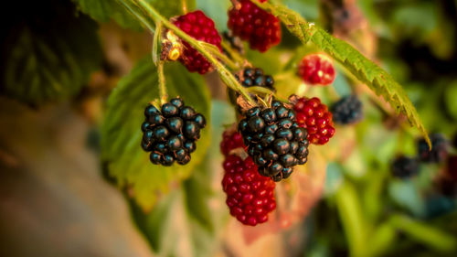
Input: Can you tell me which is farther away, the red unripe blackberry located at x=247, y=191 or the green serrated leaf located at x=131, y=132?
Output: The green serrated leaf is farther.
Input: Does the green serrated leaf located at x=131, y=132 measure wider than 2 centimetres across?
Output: Yep
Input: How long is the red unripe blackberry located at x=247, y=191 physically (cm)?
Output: About 2.1 centimetres, I think.
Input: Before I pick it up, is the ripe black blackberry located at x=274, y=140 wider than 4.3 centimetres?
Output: Nope
